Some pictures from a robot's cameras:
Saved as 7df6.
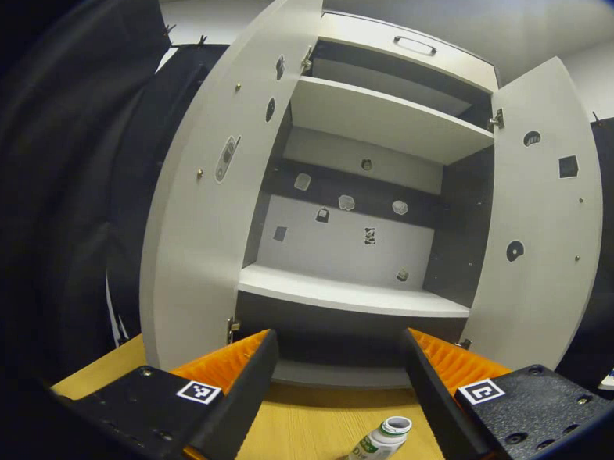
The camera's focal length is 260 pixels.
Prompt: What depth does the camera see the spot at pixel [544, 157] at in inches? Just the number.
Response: 10.4

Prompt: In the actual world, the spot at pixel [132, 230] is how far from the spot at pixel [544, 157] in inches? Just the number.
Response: 46.3

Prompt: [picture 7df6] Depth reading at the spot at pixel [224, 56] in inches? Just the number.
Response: 6.3

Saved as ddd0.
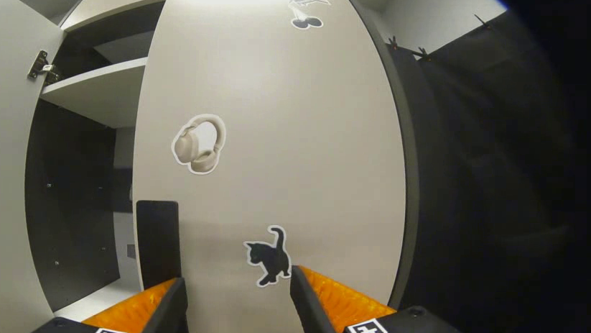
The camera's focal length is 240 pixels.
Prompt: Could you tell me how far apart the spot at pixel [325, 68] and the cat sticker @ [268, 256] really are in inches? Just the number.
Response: 8.2

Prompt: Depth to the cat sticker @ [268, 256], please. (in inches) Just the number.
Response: 7.0

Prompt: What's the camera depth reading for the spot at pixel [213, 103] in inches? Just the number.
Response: 7.3

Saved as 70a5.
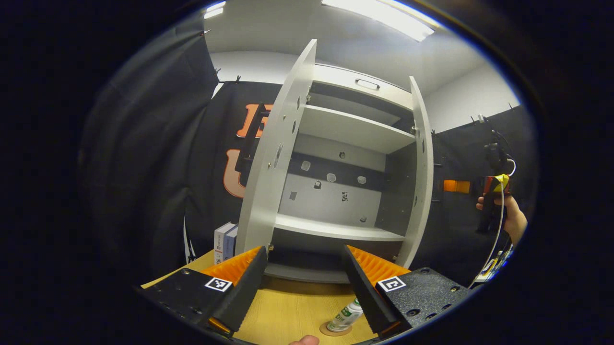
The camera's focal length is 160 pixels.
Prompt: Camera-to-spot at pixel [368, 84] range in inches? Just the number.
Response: 20.6

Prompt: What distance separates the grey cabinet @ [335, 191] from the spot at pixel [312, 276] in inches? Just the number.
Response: 17.6

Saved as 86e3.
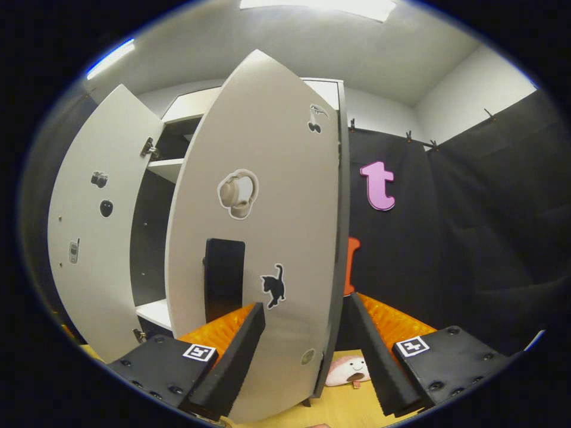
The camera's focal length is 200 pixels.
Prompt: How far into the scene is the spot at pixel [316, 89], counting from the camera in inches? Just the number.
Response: 16.4

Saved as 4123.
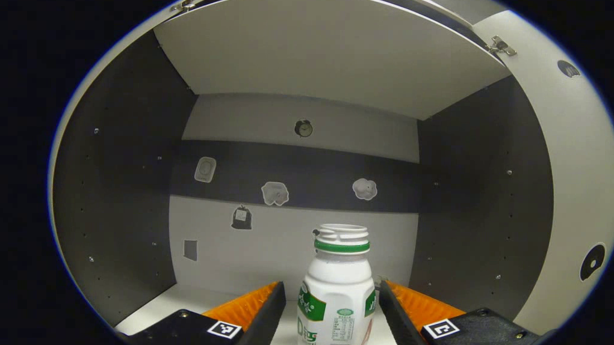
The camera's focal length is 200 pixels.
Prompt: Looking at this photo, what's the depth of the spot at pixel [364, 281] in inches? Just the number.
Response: 3.9

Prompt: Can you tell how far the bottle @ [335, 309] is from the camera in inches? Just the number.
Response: 3.5

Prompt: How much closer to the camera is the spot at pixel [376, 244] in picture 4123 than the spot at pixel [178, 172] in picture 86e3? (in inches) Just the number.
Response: 6.4

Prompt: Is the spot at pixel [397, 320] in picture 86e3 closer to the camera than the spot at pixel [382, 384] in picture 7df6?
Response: Yep.

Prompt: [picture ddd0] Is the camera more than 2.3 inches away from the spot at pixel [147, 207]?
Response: Yep.

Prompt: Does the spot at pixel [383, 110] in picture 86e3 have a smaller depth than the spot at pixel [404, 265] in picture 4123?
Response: Nope.

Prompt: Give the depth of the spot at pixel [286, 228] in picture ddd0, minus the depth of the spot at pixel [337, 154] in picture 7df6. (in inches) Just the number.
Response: -19.1

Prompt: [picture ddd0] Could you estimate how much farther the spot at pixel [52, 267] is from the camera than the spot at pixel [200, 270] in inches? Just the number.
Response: 1.1

